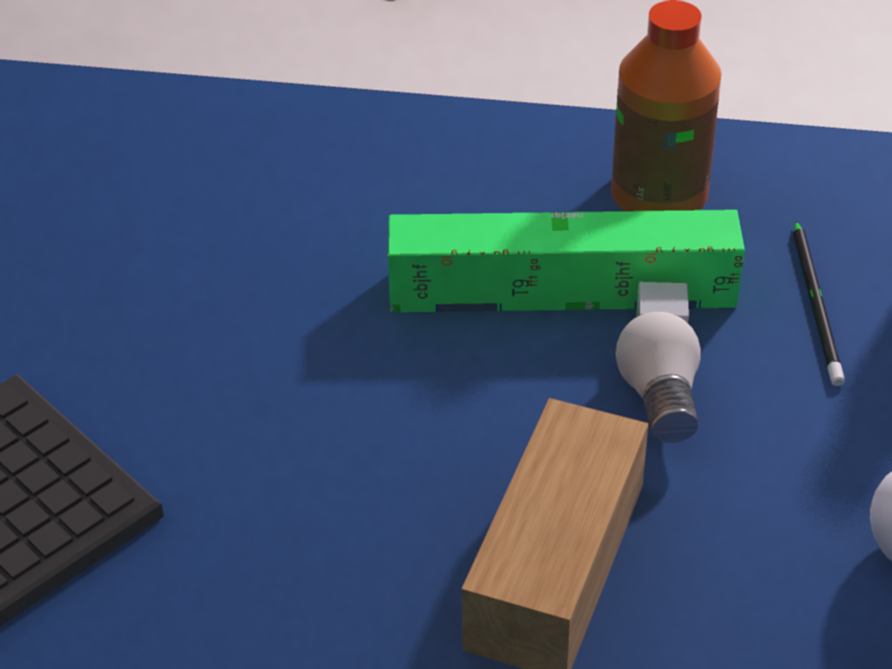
Which is nearer in depth, the pen @ 818,307 or the block @ 554,538?
A. the block
B. the pen
A.
Camera-to-box @ 561,260 range?
A. 15 centimeters
B. 100 centimeters
C. 29 centimeters
D. 54 centimeters
B.
Depth reading at the point at 550,409?
A. 91 centimeters
B. 187 centimeters
C. 130 centimeters
D. 267 centimeters
A.
How far from the camera would you say the point at 668,140 is?
A. 104 centimeters
B. 72 centimeters
C. 50 centimeters
D. 150 centimeters
A.
Say whether the point at 611,102 sits closer to the lens than the bottle @ 665,115 does.
A. No
B. Yes
A.
How far into the scene is the point at 487,57, counting from the camera?
A. 101 centimeters
B. 67 centimeters
C. 226 centimeters
D. 151 centimeters
C.
Along the viewing direction, how far away is the point at 11,10?
A. 476 centimeters
B. 962 centimeters
C. 235 centimeters
D. 116 centimeters
C.
How long would a straight line from the block @ 554,538 to the pen @ 818,307 be?
A. 88 centimeters
B. 48 centimeters
C. 26 centimeters
C.
